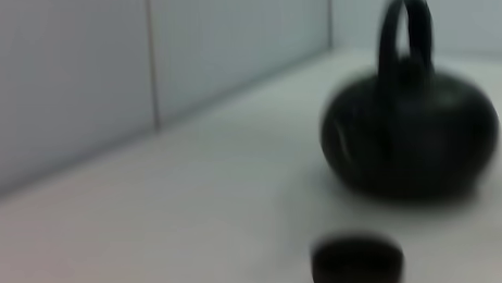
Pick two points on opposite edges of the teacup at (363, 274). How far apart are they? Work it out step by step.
Real span ≈ 4.8 cm
Edges: (312, 274), (401, 274)
Span in pixels = 401 − 312 = 89 px
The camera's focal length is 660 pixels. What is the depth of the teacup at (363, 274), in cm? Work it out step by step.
Depth = focal length × real span ÷ span in pixels = 660 × 4.8 ÷ 89 = 35.6 cm
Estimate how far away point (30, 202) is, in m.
0.531
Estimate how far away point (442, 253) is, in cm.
42.4
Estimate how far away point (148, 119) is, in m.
0.677
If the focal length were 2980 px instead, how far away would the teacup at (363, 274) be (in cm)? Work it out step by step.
Depth = focal length × real span ÷ span in pixels = 2980 × 4.8 ÷ 89 = 160.7 cm
